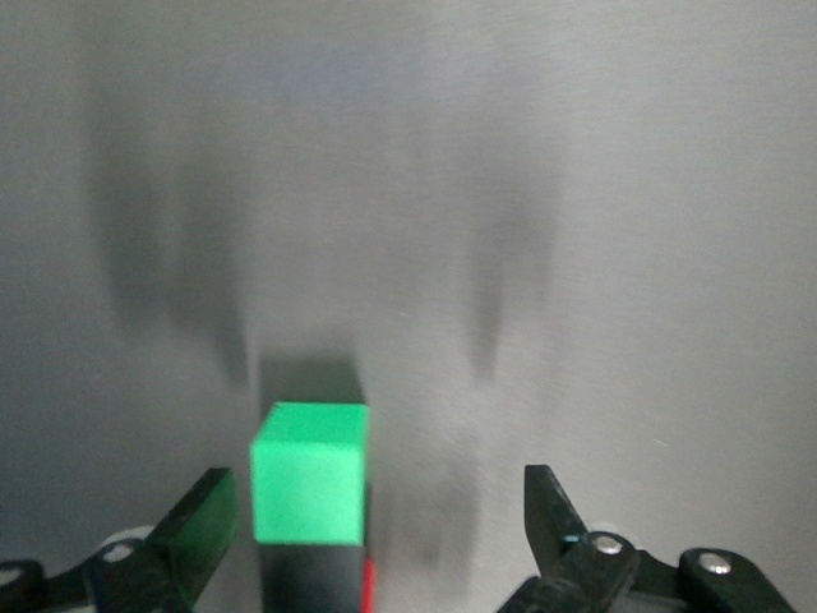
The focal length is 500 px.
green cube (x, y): column 309, row 473
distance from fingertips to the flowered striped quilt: not in frame
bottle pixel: bottle not found
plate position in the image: not found
